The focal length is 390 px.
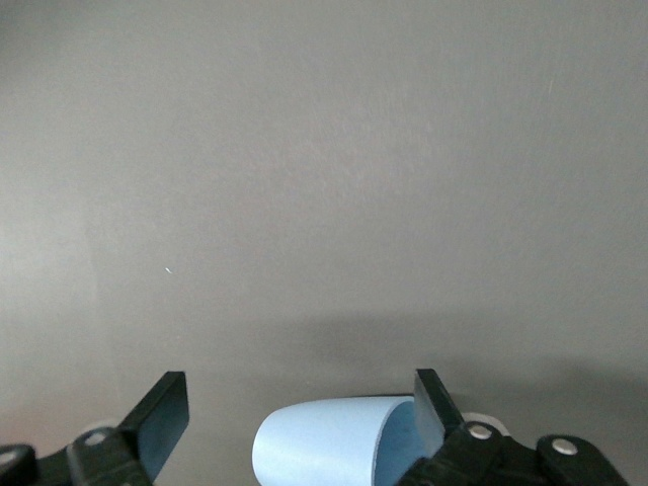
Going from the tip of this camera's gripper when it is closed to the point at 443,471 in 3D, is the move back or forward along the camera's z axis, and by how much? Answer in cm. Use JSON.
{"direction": "back", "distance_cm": 7.9}

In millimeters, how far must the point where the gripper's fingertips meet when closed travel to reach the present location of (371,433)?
63

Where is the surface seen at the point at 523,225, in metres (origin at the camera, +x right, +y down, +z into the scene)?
(0.105, -0.012, 0.208)

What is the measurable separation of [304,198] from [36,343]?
51.6 cm

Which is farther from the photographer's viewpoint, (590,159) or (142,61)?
(142,61)

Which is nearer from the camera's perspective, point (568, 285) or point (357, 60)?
point (568, 285)

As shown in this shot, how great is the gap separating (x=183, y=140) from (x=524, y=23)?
27.1 centimetres

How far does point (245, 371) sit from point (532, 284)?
235 millimetres

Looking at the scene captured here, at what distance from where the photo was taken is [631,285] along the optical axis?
0.186 metres

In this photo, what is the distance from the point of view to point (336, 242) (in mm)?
272

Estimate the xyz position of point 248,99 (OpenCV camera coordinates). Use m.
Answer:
(-0.060, -0.114, 0.301)

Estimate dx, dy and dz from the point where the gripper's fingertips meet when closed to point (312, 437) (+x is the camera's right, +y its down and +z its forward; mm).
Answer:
(2, 49, 64)

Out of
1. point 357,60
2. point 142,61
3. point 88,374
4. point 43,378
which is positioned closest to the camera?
point 357,60

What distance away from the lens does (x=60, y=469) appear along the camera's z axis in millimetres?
101

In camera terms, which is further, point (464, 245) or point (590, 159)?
point (464, 245)

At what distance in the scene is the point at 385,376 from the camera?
26.3cm

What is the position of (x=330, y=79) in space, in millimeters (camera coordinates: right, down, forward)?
(2, -112, 261)

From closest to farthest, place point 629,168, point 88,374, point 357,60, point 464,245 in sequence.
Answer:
point 629,168
point 464,245
point 357,60
point 88,374

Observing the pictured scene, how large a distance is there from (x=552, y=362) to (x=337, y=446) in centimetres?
12.4

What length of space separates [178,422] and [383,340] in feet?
0.490

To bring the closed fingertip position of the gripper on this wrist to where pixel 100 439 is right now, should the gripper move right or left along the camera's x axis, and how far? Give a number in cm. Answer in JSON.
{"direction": "left", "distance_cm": 5.1}

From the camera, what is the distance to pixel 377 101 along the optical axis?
245mm

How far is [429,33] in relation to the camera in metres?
0.224

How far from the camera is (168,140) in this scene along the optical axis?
356mm

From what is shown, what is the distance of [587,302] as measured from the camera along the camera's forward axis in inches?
7.72

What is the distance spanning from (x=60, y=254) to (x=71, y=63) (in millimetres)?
228

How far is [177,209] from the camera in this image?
0.359 m
